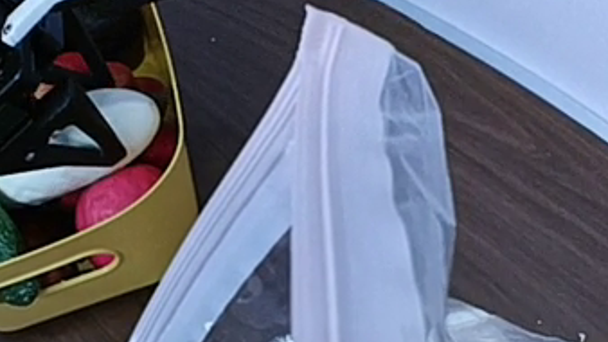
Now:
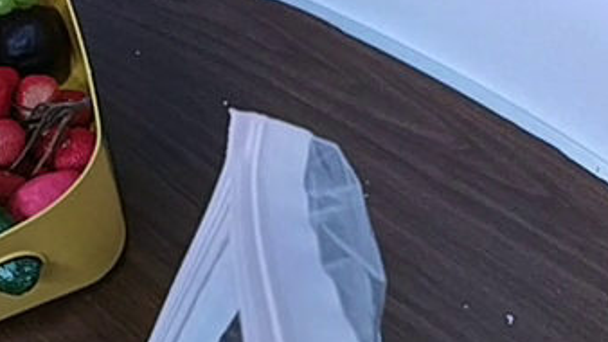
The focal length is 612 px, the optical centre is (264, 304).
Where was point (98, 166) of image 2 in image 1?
[179, 164]
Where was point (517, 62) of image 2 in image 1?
[600, 70]
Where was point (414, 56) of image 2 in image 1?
[495, 57]
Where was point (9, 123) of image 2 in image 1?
hidden
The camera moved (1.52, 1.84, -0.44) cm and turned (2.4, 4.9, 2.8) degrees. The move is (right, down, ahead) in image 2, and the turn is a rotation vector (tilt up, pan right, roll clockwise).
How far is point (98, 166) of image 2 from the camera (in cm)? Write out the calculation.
Same point in image 1: (179, 164)
Lens distortion: too large to triangulate
Depth by eye ≈ 32.8 cm
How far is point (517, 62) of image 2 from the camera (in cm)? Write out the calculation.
Same point in image 1: (600, 70)
Lens distortion: too large to triangulate
Depth by eye ≈ 45.1 cm
